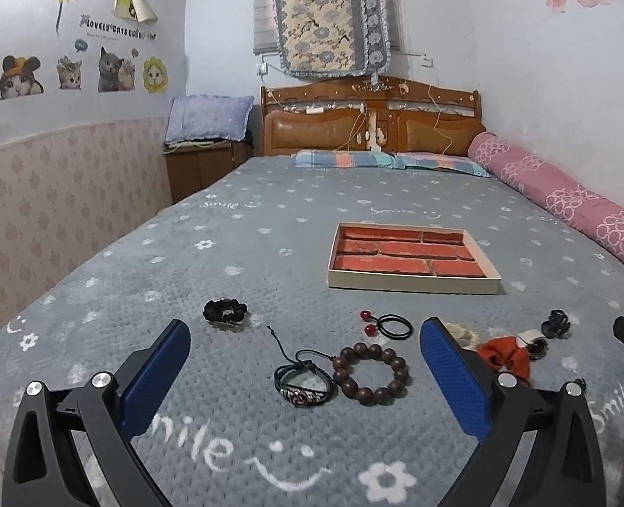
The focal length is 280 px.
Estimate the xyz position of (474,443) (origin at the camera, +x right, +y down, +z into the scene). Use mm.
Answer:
(169, 197, 203)

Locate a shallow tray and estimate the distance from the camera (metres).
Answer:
(412, 281), 0.457 metres

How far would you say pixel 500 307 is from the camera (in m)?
0.41

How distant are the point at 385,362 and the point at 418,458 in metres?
0.14

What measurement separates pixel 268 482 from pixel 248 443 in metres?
0.05

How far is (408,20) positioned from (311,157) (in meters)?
1.50

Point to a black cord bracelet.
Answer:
(303, 383)

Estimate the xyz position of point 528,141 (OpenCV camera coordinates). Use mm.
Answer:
(1356, -676, 1242)

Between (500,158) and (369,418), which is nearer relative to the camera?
(369,418)

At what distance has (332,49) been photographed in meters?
1.69

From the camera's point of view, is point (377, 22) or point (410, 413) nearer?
point (410, 413)

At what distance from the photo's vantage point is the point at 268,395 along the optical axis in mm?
285

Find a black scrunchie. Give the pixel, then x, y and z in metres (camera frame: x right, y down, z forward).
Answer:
(224, 310), at (-0.128, 0.085, 0.393)

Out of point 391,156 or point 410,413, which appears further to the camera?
point 391,156

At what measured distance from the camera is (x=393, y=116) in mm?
1854

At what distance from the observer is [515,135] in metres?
1.38

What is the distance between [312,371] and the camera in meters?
0.32

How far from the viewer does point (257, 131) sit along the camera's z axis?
2.03 meters

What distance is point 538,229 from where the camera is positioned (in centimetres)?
71.2

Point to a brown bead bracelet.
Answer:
(370,374)

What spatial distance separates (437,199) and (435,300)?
701 millimetres
